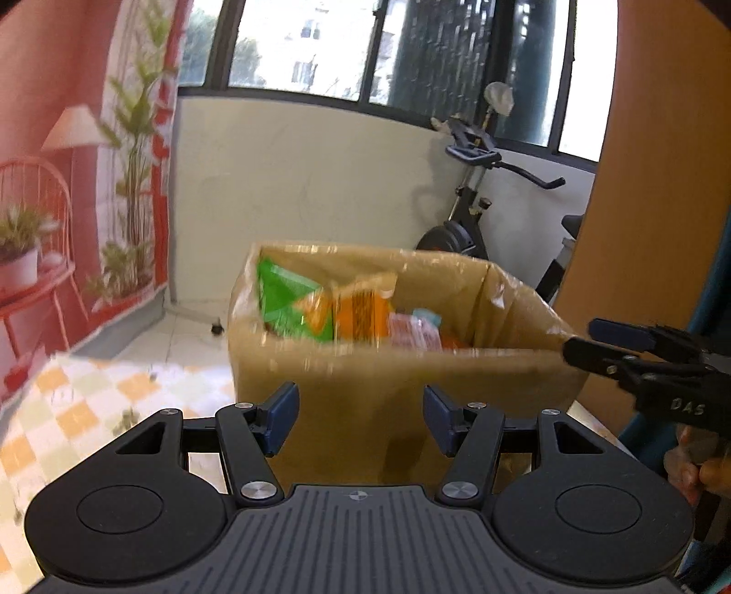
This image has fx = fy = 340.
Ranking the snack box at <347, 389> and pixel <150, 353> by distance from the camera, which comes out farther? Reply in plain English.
Looking at the snack box at <347, 389> and pixel <150, 353>, the one further back is pixel <150, 353>.
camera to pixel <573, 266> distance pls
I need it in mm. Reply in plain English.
Pixel <573, 266> appears at a camera distance of 585 mm.
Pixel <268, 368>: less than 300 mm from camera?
Yep.
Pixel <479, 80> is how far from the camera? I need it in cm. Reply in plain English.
Looking through the camera, pixel <479, 80> is about 159.1 cm away.
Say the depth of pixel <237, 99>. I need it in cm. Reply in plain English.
The depth of pixel <237, 99> is 120.1 cm.
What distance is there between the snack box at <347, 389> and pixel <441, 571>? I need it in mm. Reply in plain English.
The distance from the snack box at <347, 389> to pixel <441, 571> is 154 mm.
